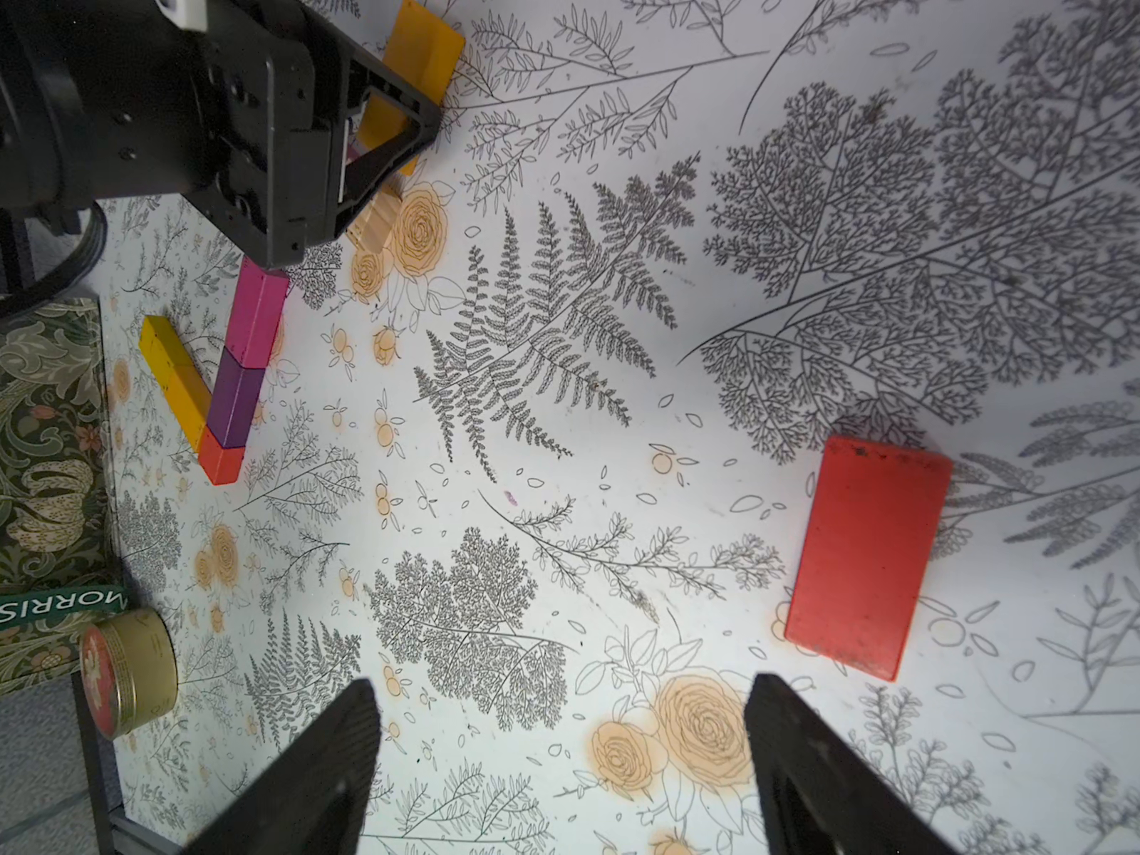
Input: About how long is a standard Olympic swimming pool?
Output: A standard Olympic swimming pool is 50 metres long.
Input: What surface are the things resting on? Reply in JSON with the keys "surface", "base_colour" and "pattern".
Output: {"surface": "tabletop or table covering", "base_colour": "white", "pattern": "line-drawn ferns, leafy stems and orange flowers"}
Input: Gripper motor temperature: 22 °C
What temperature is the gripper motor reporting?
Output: The gripper motor is reporting 22 °C.
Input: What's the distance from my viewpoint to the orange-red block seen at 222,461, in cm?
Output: 33.2 centimeters
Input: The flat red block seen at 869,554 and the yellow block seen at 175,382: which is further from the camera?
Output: the yellow block
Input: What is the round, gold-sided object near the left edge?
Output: A small round tin
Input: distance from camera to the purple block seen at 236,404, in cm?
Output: 31.7 centimeters
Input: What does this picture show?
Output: A black robot gripper is over a table with a plant-patterned surface, with coloured blocks, a round tin and a floral-patterned item around it.
